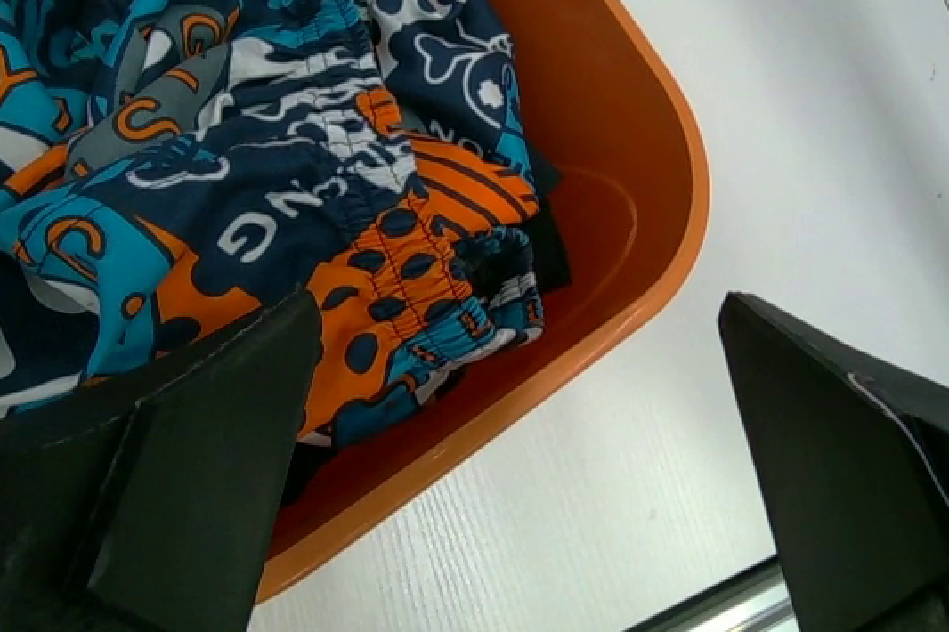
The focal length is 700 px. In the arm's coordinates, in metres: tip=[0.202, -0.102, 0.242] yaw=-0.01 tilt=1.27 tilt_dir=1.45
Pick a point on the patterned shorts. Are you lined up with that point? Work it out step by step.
Patterned shorts: at (264, 139)
Going straight down, the gripper lands at: (430, 369)
Error right in the image ≈ -0.061 m
Error up in the image ≈ 0.060 m
Image right, in the arm's axes = (cos(yaw), sin(yaw)) = (cos(-0.01), sin(-0.01)) = (1.000, -0.010)
Image up, in the arm's axes = (-sin(yaw), cos(yaw)) = (0.010, 1.000)
Move = error right × image right + error up × image up = -0.061 × (1.000, -0.010) + 0.060 × (0.010, 1.000) = (-0.060, 0.061) m
Target = tip + move = (0.202, -0.102) + (-0.060, 0.061) = (0.142, -0.041) m
Distance to move = √((-0.060)² + 0.061²) = 0.086 m
Lined up (within 0.02 m)? 0.086 ≥ 0.02, so no
